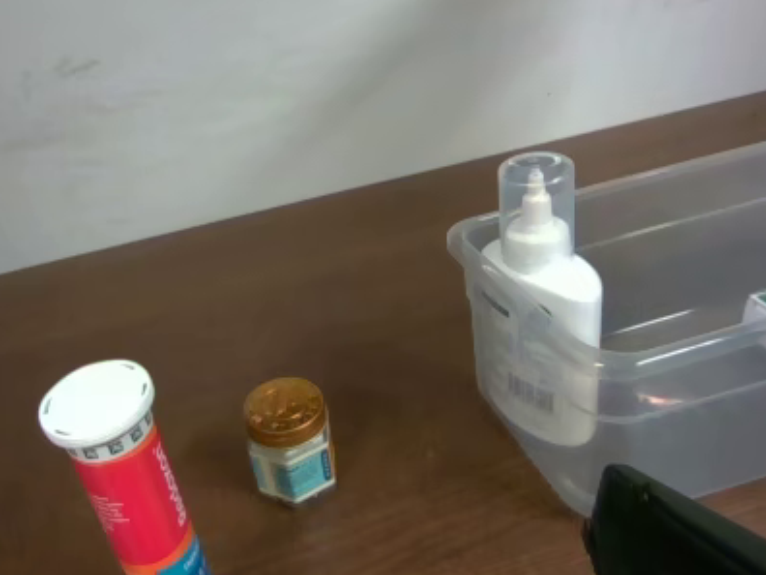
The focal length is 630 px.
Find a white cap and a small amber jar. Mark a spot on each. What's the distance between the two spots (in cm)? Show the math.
White cap: pixel (101, 397), depth ≈ 17.9 cm
Small amber jar: pixel (285, 403), depth ≈ 29.6 cm
Gap in the image plane ≈ 5.6 cm
Depth gap = 29.6 − 17.9 = 11.7 cm
Total distance = √(gap in the image plane² + depth gap²) = √(5.6² + 11.7²) = 13.0 cm
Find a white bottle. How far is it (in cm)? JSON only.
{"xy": [544, 386], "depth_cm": 26.2}
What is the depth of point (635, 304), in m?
0.362
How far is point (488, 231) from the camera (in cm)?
31.6
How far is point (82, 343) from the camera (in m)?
0.471
